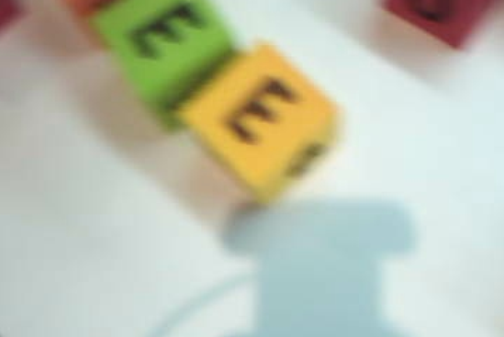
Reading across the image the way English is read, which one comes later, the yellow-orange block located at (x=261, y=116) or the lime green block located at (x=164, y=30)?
the yellow-orange block
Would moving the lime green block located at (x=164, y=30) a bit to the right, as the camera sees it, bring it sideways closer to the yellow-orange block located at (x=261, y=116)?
yes
